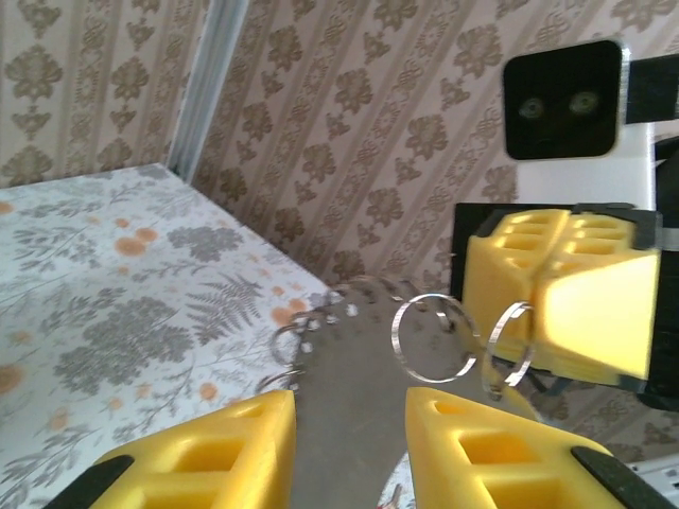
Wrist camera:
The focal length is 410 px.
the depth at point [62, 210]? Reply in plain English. About 573 mm from the camera.
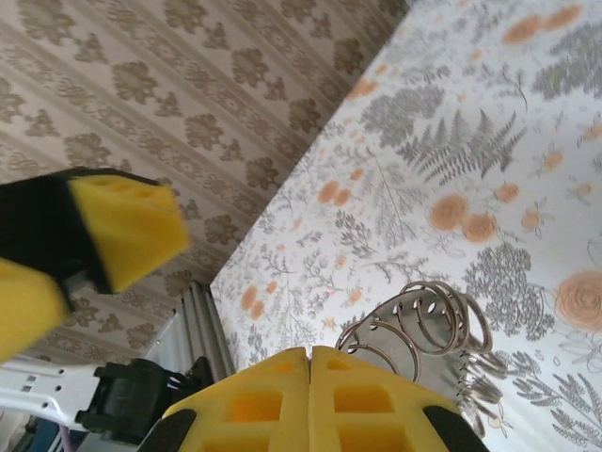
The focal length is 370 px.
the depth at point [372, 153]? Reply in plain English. About 516 mm from the camera.
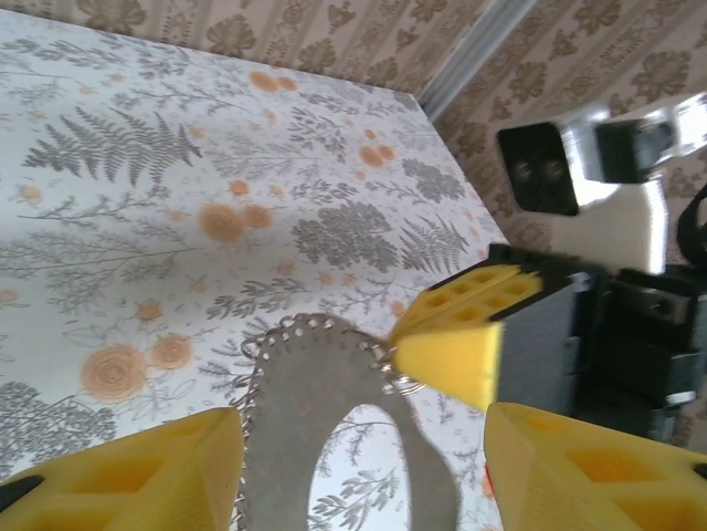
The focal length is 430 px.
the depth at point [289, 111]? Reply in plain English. About 587 mm from the camera.
